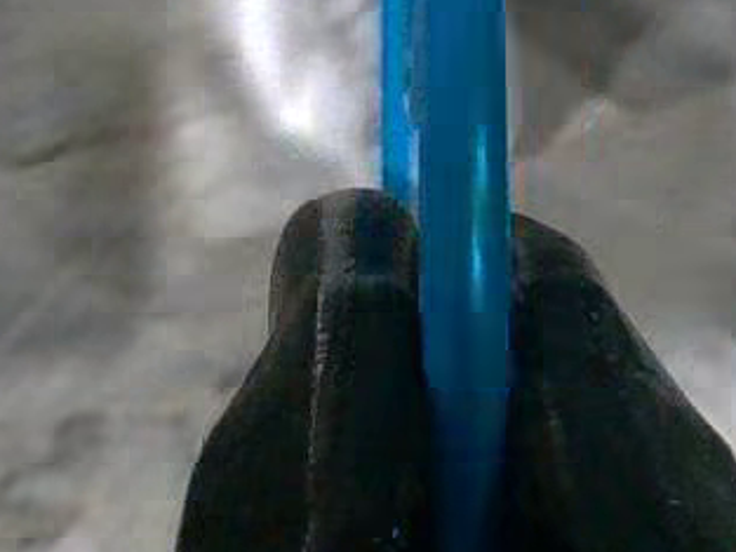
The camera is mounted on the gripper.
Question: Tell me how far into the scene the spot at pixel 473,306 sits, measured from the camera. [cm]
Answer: Somewhere near 6.7 centimeters.

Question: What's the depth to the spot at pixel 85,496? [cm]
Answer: Close to 85.8 centimeters.

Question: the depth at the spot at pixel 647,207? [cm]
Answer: It's 85.2 centimeters away.

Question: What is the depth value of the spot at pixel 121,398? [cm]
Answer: Around 87.8 centimeters.

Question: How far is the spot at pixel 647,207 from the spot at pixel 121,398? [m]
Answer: It's about 0.503 meters.

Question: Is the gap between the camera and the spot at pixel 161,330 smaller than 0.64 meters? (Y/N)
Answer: N

